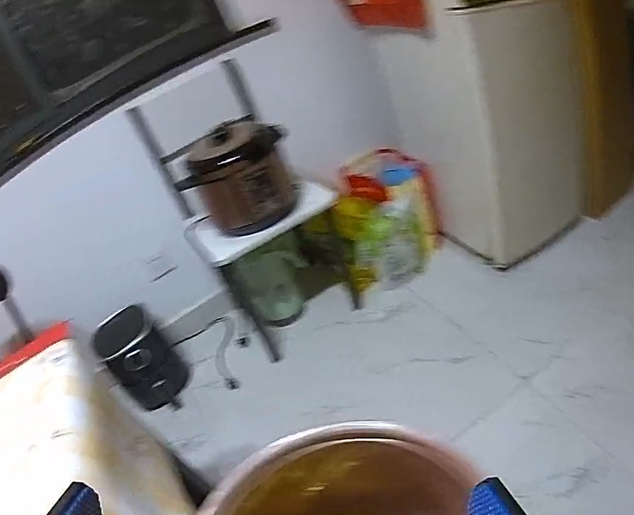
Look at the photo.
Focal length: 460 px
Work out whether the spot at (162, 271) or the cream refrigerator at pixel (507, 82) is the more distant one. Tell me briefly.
The spot at (162, 271) is deeper.
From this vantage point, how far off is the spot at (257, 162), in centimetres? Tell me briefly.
Around 114.5 centimeters.
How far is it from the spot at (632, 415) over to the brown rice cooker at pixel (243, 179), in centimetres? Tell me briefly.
About 116.4 centimeters apart.
